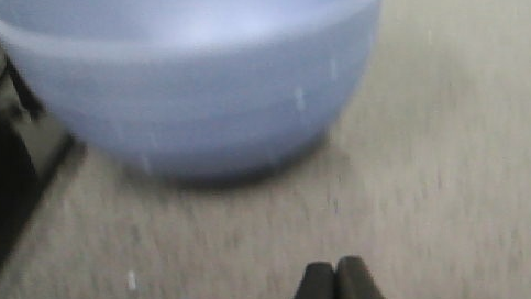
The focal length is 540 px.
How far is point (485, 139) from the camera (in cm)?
24.9
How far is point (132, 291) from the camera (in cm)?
18.0
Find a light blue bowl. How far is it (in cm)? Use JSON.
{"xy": [201, 52], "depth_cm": 15.5}
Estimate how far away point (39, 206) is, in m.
0.22
